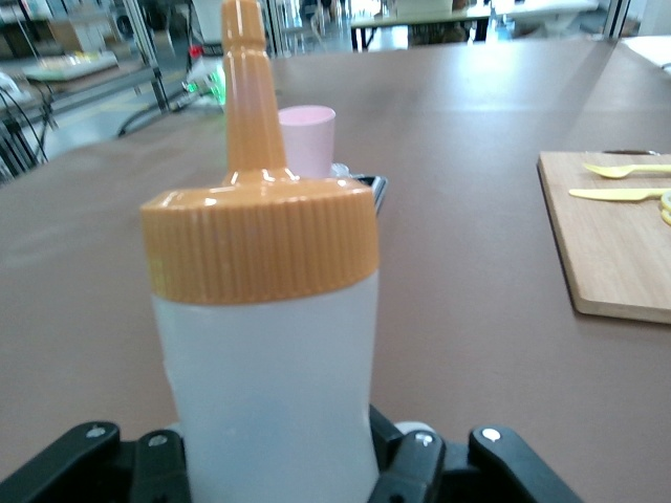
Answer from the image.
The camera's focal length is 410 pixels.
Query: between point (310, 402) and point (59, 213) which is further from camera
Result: point (59, 213)
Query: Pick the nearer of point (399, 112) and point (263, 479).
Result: point (263, 479)
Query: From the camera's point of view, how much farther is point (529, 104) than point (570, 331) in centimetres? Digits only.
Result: 50.2
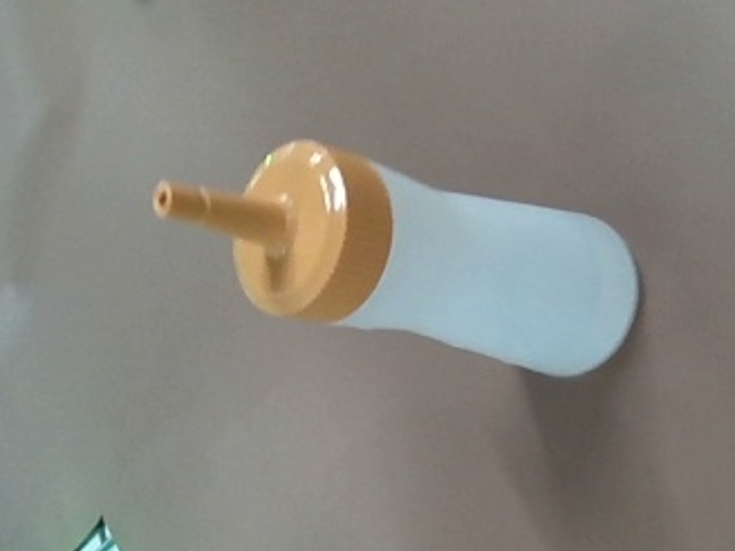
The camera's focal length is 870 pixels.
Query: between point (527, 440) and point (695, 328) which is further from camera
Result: point (527, 440)
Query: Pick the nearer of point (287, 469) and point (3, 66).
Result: point (287, 469)
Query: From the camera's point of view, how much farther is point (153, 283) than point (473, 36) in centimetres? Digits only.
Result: 18.1
